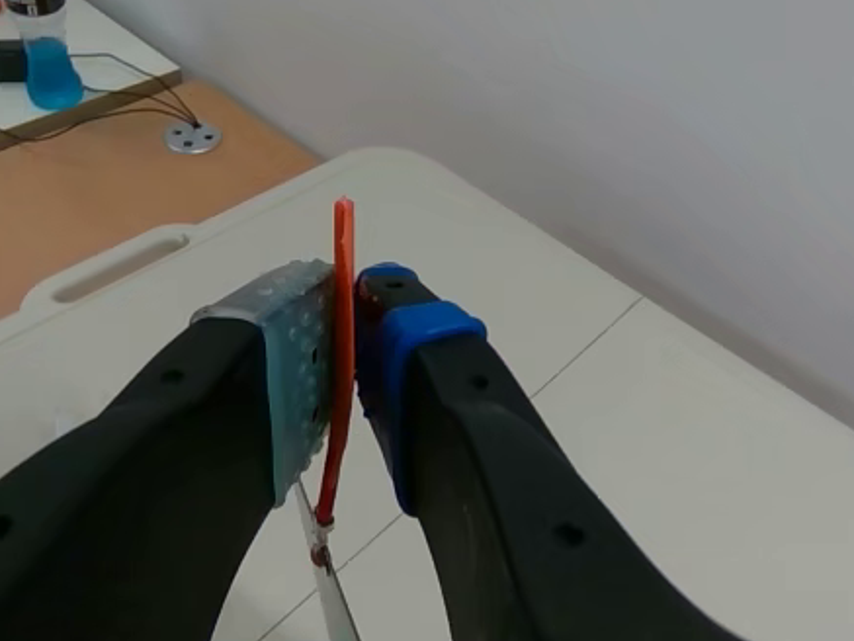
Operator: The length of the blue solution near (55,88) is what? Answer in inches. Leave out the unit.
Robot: 3.5
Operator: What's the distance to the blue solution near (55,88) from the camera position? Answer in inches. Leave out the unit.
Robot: 39.3
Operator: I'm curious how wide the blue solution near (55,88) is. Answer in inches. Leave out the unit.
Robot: 2.4
